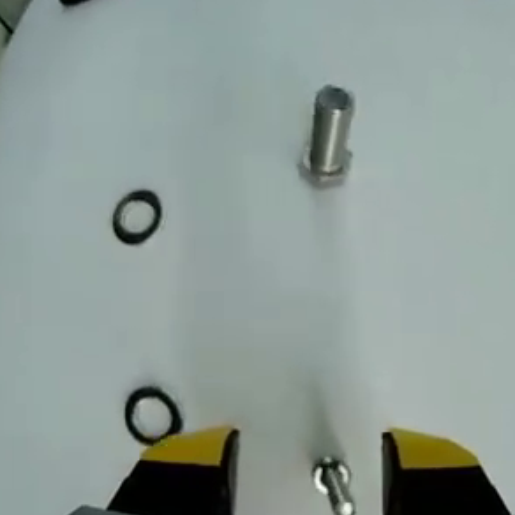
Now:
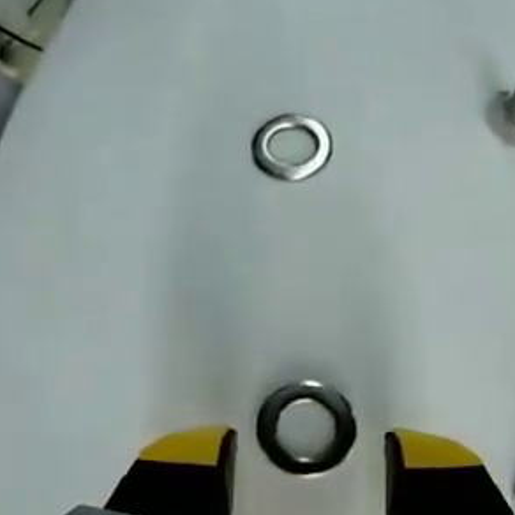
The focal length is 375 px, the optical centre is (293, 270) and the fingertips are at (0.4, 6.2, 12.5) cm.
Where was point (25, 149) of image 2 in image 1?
out of view
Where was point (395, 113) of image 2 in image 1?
[217, 176]
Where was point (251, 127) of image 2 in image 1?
[111, 206]
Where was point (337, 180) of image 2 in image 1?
[170, 240]
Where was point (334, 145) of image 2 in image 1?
[168, 211]
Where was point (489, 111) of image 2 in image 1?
[298, 160]
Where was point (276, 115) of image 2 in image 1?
[127, 193]
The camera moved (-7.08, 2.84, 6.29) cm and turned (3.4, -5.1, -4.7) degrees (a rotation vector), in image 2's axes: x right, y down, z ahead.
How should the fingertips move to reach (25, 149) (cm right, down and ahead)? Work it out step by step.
Same point in image 1: out of view, so can't triangulate
Depth by eye ≈ 17.1 cm
Right of the camera ≈ -15.8 cm
Down from the camera ≈ -7.2 cm
From the fingertips = (right, down, depth) - fingertips = (-15.8, -7.2, 17.1) - (0.4, 6.2, 12.5) = (-16.2, -13.4, 4.6) cm
Between the fingers? no
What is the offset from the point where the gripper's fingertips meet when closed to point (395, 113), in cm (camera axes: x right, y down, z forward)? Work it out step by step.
Same point in image 1: (217, 176)
Lens distortion: too large to triangulate
Depth by eye ≈ 16.4 cm
Right of the camera ≈ 4.9 cm
Down from the camera ≈ -7.5 cm
From the fingertips = (right, down, depth) - fingertips = (4.9, -7.5, 16.4) - (0.4, 6.2, 12.5) = (4.5, -13.7, 3.9) cm
Between the fingers? no
